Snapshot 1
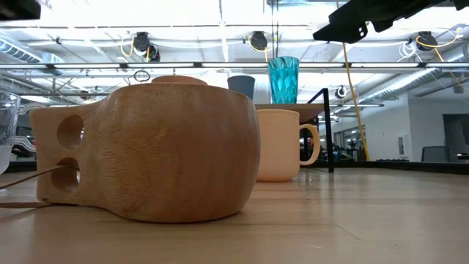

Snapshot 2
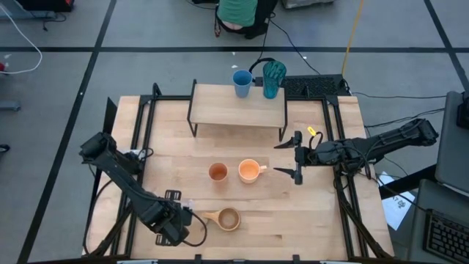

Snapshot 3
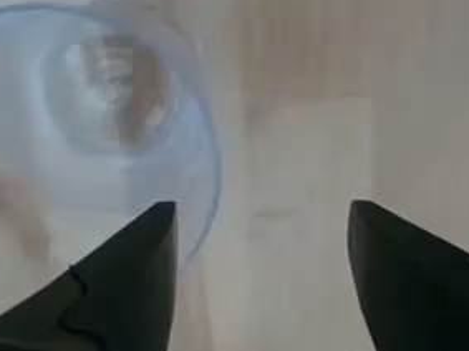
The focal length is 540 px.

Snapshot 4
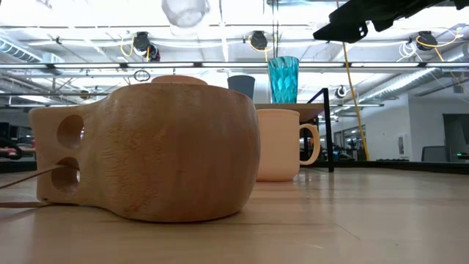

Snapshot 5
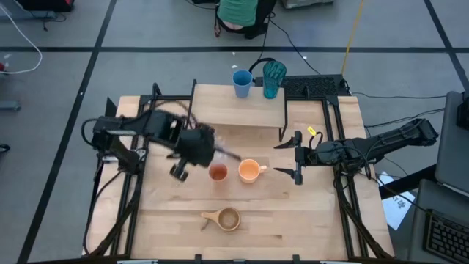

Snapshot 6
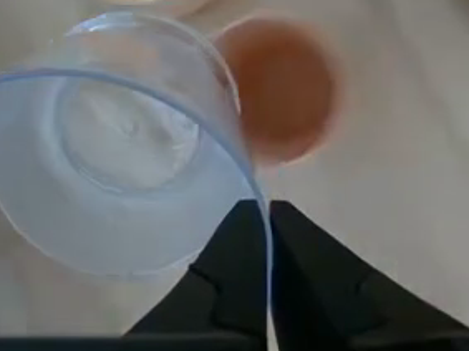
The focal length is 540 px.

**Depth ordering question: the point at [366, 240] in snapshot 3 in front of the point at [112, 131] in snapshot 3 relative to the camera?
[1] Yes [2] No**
1

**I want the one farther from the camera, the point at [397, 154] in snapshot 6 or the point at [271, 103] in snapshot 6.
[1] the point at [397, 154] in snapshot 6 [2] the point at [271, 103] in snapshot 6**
1

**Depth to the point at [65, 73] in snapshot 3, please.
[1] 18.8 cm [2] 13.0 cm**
1

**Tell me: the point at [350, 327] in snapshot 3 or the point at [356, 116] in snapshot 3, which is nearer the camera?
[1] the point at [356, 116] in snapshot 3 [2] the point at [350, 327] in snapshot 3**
1

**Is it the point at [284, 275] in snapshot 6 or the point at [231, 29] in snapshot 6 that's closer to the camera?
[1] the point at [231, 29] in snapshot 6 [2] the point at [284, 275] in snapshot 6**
2

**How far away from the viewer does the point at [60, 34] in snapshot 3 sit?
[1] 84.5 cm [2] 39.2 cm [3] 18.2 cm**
3

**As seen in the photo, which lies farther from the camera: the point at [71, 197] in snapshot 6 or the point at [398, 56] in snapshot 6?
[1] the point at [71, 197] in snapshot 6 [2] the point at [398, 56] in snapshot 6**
2

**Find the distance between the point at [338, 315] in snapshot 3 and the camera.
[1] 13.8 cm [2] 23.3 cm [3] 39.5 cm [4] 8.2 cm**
2

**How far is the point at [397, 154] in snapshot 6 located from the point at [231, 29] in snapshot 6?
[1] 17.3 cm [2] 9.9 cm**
1

